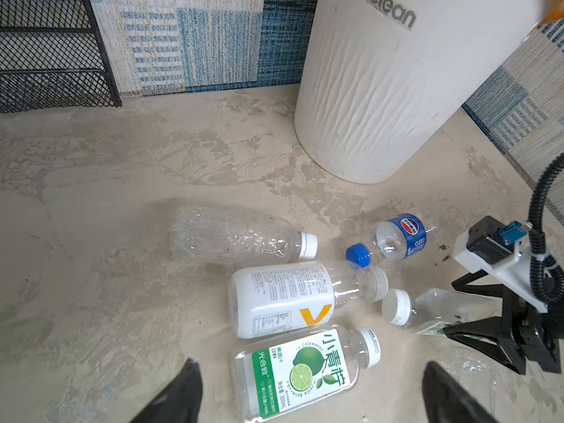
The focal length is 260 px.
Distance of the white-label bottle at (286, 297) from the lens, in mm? 255 mm
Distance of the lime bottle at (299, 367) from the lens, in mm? 257 mm
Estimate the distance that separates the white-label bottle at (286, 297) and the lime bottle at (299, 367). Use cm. 6.6 cm
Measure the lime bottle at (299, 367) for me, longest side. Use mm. 152 mm
